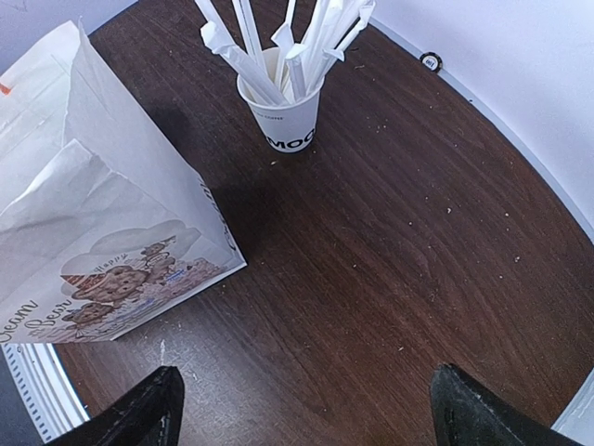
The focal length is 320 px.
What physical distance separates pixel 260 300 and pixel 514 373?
1.061 ft

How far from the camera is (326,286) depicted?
33.9 centimetres

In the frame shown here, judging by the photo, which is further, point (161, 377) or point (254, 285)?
point (254, 285)

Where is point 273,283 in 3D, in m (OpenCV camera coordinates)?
(-0.031, 0.070, 0.344)

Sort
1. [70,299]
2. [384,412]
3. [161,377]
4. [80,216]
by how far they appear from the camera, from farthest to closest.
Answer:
[384,412] > [70,299] > [80,216] > [161,377]

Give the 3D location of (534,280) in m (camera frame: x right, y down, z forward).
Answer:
(0.297, 0.076, 0.321)

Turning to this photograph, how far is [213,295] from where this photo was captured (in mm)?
344

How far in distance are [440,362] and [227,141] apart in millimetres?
378

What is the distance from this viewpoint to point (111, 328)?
11.09 inches

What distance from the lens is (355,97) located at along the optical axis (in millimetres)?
411

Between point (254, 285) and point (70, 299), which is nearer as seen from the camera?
point (70, 299)

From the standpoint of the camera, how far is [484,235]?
0.343m

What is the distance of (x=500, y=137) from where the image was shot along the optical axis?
0.383m

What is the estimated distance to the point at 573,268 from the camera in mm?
320

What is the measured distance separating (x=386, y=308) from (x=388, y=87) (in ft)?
0.985

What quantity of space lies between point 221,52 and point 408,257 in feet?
0.928

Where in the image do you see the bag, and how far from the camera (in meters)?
(93, 205), 0.125 meters

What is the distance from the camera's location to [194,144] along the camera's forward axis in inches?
15.90
